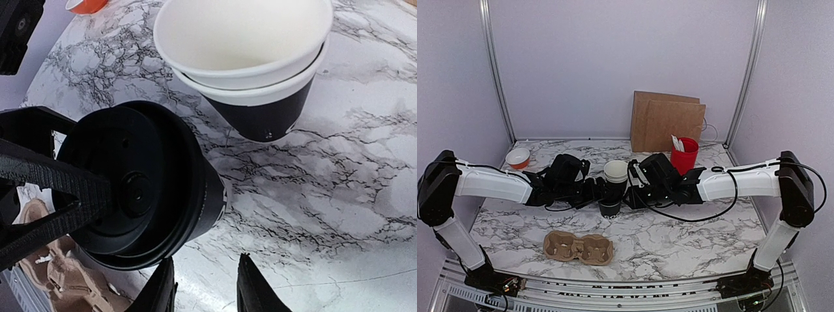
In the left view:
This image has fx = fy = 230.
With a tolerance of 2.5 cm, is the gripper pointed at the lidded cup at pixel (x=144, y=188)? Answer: No
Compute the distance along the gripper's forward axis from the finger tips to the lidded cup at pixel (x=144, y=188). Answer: 1.3 cm
